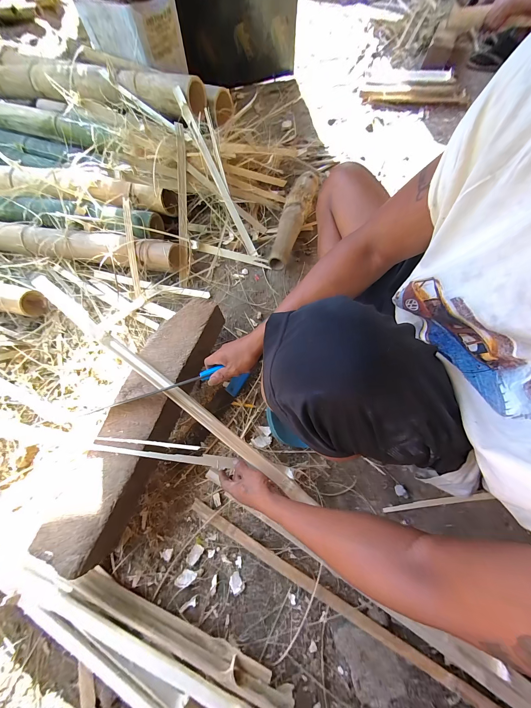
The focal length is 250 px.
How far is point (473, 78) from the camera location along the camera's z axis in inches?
56.27

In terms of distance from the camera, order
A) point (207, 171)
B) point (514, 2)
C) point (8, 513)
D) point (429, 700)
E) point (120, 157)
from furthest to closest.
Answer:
1. point (514, 2)
2. point (207, 171)
3. point (120, 157)
4. point (8, 513)
5. point (429, 700)

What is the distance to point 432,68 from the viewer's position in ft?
4.548

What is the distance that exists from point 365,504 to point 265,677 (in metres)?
0.358

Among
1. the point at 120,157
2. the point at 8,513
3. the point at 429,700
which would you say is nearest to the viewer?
the point at 429,700

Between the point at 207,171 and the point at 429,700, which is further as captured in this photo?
the point at 207,171

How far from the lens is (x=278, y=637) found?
1.634 ft

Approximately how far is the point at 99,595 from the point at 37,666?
0.682ft

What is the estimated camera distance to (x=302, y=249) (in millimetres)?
872

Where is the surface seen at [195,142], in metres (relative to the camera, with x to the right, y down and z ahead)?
(-0.217, -0.654, 0.775)

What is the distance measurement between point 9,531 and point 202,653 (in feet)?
1.695

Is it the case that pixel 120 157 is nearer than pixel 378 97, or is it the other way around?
pixel 120 157

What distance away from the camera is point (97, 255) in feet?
2.651

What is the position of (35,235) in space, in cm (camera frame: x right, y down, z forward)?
(-76.4, -39.2, 83.5)

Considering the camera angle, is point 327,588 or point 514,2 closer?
point 327,588

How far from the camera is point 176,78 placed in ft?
2.410

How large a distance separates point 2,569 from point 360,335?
2.847 ft

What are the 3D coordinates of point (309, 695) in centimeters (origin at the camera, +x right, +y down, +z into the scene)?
(8.4, 64.2, 47.3)

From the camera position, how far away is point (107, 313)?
78.8 cm

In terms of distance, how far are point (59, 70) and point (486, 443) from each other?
5.387ft

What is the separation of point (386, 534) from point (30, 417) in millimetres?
899

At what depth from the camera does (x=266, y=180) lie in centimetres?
89.8

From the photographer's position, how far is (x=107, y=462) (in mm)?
495
